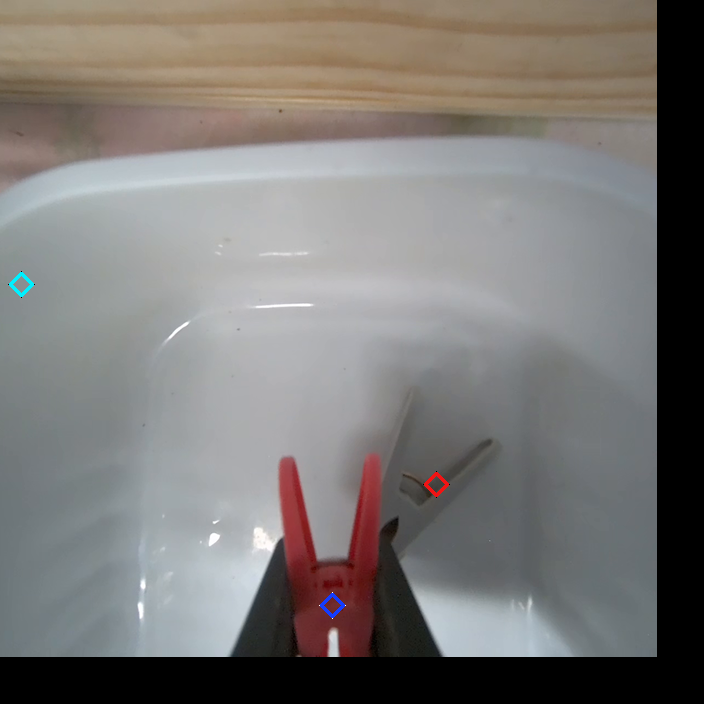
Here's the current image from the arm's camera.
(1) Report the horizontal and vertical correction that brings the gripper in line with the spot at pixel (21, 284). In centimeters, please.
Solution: left: 6.3 centimeters, then up: 6.4 centimeters
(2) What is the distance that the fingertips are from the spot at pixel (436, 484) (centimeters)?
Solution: 4.1 centimeters
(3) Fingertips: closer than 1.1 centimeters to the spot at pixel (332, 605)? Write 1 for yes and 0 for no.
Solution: 0
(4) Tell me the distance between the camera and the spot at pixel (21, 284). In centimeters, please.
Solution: 7.6 centimeters
